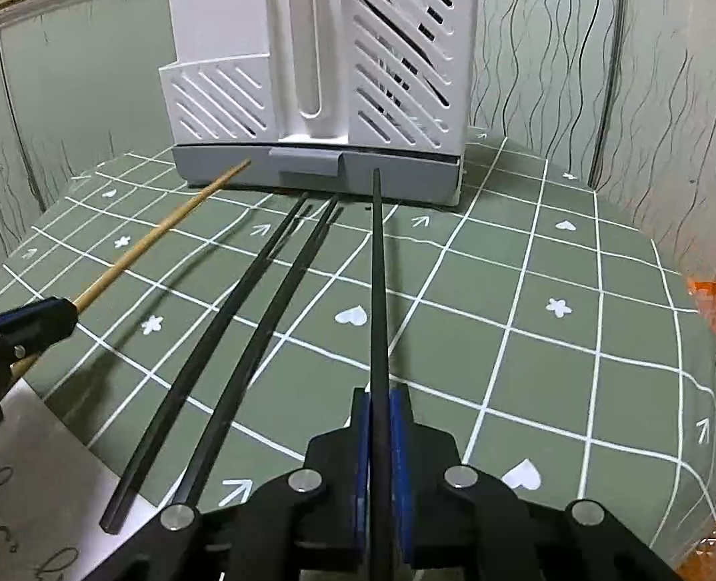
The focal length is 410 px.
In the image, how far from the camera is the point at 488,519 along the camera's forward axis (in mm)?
60

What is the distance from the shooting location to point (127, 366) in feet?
0.60

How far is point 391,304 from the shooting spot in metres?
0.21

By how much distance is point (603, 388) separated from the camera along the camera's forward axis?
16.0 centimetres

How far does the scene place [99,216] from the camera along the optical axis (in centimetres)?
30.7

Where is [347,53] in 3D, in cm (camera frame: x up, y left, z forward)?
(15.3, 0.8, 23.3)

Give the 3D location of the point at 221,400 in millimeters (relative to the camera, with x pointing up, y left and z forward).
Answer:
(-47, 60, 166)

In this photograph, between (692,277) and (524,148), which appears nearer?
(524,148)

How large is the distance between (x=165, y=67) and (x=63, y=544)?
0.32 metres

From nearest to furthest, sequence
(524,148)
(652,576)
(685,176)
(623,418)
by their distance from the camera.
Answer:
(652,576) → (623,418) → (524,148) → (685,176)

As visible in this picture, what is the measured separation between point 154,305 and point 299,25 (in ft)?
0.66

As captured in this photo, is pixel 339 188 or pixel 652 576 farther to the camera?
pixel 339 188

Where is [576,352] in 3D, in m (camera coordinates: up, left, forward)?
(-0.030, -0.106, 0.178)

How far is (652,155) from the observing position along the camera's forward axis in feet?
1.62

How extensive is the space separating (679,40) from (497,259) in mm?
524

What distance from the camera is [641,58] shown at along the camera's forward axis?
1.374 ft

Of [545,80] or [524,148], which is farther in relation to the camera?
[545,80]

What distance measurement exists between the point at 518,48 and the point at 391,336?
0.56 meters

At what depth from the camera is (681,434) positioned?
13.5cm

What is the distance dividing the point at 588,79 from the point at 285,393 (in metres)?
0.62

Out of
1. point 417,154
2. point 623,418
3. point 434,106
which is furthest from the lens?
point 417,154

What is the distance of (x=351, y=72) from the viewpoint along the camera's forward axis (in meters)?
0.24

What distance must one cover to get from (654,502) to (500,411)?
0.08 metres
